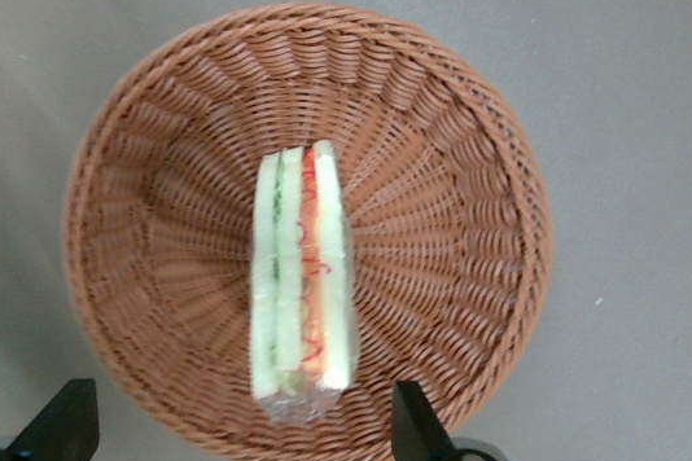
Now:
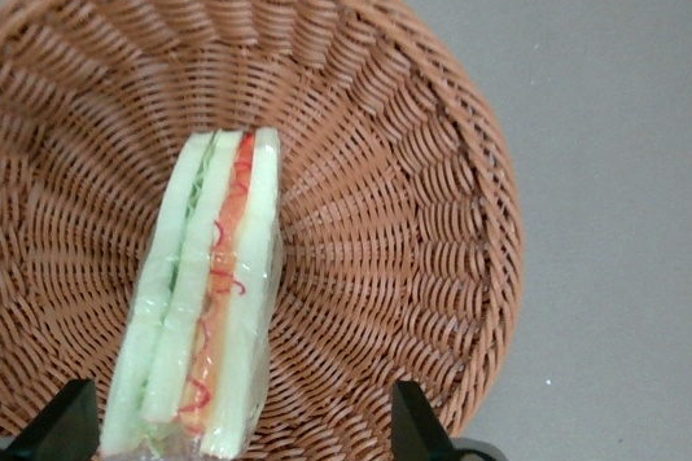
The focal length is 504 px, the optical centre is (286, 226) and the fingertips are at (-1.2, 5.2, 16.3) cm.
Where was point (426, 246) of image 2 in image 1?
[468, 207]
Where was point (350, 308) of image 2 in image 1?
[414, 269]
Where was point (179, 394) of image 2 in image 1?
[299, 350]
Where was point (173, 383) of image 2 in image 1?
[293, 343]
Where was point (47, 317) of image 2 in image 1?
[179, 317]
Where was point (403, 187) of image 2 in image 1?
[439, 163]
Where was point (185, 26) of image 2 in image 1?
[242, 74]
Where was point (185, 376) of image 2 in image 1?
[300, 337]
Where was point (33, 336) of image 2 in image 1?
[171, 333]
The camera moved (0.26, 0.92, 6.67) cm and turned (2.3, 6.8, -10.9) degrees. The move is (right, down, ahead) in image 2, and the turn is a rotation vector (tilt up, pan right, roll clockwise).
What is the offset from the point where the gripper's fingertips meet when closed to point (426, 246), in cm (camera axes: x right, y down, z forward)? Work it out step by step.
In image 1: (468, 207)
Lens distortion: small
Without the rotation = (468, 207) rotated by (-2.3, -6.8, 10.9) degrees = (402, 255)
Disparity in x = 402 - 426 = -24 px
Pixels from centre = 402 - 286 = 116 px
Depth = (focal length * move right - pixels from centre * move ahead) / disparity = (504 * 0.26 - 116 * 6.67) / (-24) = (131.04 - 773.72) / (-24) = -642.68 / (-24) = 26.8 cm
Right of the camera = (x - centre x) * depth / focal length = (426 - 286) * 26.8 / 504 = 7.4 cm
Down from the camera = (y - centre y) * depth / focal length = (246 - 226) * 26.8 / 504 = 1.1 cm
From the fingertips = (right, down, depth) - fingertips = (7.4, 1.1, 26.8) - (-1.2, 5.2, 16.3) = (8.6, -4.1, 10.5) cm
Between the fingers? no
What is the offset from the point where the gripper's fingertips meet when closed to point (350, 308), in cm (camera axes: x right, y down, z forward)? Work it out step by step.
In image 1: (414, 269)
Lens distortion: small
Without the rotation = (414, 269) rotated by (-2.3, -6.8, 10.9) degrees = (341, 306)
Disparity in x = 341 - 350 = -9 px, too small to triangulate
Depth by eye: about 27.7 cm
Right of the camera = (x - centre x) * depth / focal length = (350 - 286) * 27.7 / 504 = 3.5 cm
Down from the camera = (y - centre y) * depth / focal length = (308 - 226) * 27.7 / 504 = 4.5 cm
From the fingertips = (right, down, depth) - fingertips = (3.5, 4.5, 27.7) - (-1.2, 5.2, 16.3) = (4.7, -0.7, 11.4) cm
Between the fingers? no
